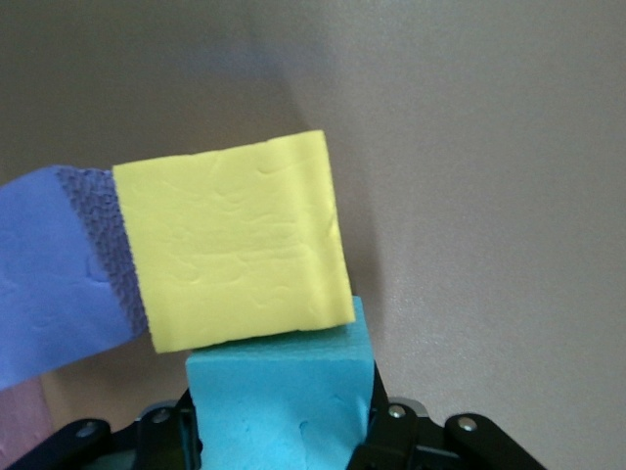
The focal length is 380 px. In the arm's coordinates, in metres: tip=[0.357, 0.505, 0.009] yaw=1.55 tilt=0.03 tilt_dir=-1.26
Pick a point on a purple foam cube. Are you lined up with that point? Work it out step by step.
Purple foam cube: pixel (48, 295)
Going straight down, the gripper lands at: (290, 374)
Error right in the picture ≈ -0.071 m
Error up in the picture ≈ 0.049 m
Picture right, in the arm's axes = (cos(yaw), sin(yaw)) = (cos(1.55), sin(1.55)) = (0.021, 1.000)
Picture up, in the arm's axes = (-sin(yaw), cos(yaw)) = (-1.000, 0.021)
Move = error right * picture right + error up * picture up = -0.071 * (0.021, 1.000) + 0.049 * (-1.000, 0.021) = (-0.050, -0.070) m
Target = tip + move = (0.357, 0.505) + (-0.050, -0.070) = (0.307, 0.435) m
Distance to move = sqrt((-0.050)^2 + (-0.070)^2) = 0.086 m
Lined up (within 0.02 m)? 0.086 >= 0.02, so no
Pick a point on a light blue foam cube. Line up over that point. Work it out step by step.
Light blue foam cube: pixel (278, 402)
Going straight down, the gripper lands at: (290, 374)
Error right in the picture ≈ 0.001 m
Error up in the picture ≈ 0.016 m (measured parallel to the ground, though from here the point appears below the landing spot)
Picture right, in the arm's axes = (cos(yaw), sin(yaw)) = (cos(1.55), sin(1.55)) = (0.021, 1.000)
Picture up, in the arm's axes = (-sin(yaw), cos(yaw)) = (-1.000, 0.021)
Move = error right * picture right + error up * picture up = 0.001 * (0.021, 1.000) + 0.016 * (-1.000, 0.021) = (-0.016, 0.001) m
Target = tip + move = (0.357, 0.505) + (-0.016, 0.001) = (0.341, 0.506) m
Distance to move = sqrt((-0.016)^2 + 0.001^2) = 0.016 m
Lined up before the move (within 0.02 m)? 0.016 < 0.02, so yes
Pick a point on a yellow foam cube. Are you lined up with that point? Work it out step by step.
Yellow foam cube: pixel (235, 241)
Going straight down, the gripper lands at: (290, 374)
Error right in the picture ≈ -0.011 m
Error up in the picture ≈ 0.065 m
Picture right, in the arm's axes = (cos(yaw), sin(yaw)) = (cos(1.55), sin(1.55)) = (0.021, 1.000)
Picture up, in the arm's axes = (-sin(yaw), cos(yaw)) = (-1.000, 0.021)
Move = error right * picture right + error up * picture up = -0.011 * (0.021, 1.000) + 0.065 * (-1.000, 0.021) = (-0.065, -0.010) m
Target = tip + move = (0.357, 0.505) + (-0.065, -0.010) = (0.292, 0.495) m
Distance to move = sqrt((-0.065)^2 + (-0.010)^2) = 0.066 m
Lined up (within 0.02 m)? 0.066 >= 0.02, so no
